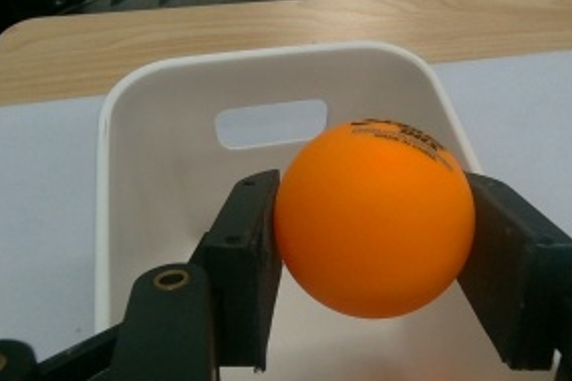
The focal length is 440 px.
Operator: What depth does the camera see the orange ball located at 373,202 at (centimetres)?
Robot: Roughly 8.1 cm
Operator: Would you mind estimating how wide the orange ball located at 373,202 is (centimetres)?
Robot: Roughly 4.0 cm
